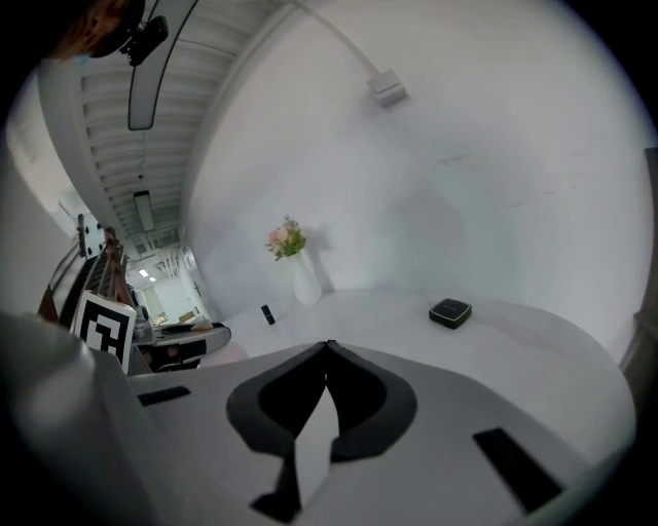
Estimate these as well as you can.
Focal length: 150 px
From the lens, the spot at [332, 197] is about 43.2 cm away.
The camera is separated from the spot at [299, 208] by 51.3 cm.
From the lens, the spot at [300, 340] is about 33.6 cm away.
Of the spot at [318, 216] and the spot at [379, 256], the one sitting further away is the spot at [318, 216].
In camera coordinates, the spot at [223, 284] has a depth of 123.3 cm.
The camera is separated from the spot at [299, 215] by 52.5 cm.
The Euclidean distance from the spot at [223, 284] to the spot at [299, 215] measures 116.0 cm.
